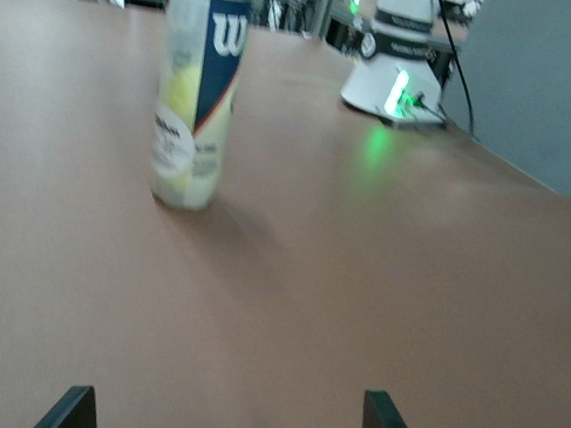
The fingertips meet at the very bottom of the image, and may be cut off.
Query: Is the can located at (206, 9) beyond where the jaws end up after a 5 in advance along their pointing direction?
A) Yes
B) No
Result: A)
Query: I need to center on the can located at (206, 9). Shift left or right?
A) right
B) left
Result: B)
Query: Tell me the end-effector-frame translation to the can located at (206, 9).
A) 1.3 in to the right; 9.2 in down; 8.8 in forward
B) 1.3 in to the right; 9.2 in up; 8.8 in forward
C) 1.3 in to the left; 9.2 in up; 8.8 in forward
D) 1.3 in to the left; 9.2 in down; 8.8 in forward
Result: C)
